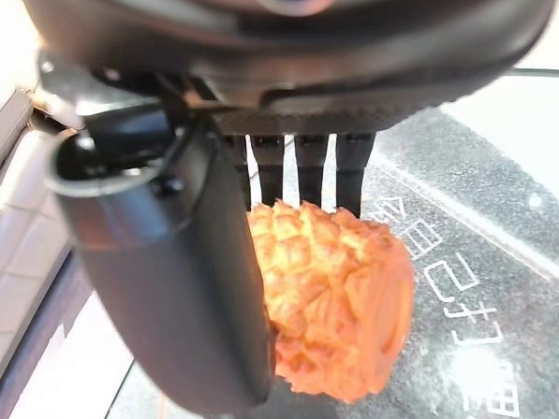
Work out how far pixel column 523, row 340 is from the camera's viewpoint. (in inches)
4.5 in.
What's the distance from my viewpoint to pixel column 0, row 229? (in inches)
34.4 in.
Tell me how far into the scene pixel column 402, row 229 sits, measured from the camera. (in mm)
156 mm.
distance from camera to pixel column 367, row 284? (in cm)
8.6 cm.
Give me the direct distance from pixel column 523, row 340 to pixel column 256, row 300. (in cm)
12.2 cm.
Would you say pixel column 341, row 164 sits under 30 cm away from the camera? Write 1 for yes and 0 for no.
1
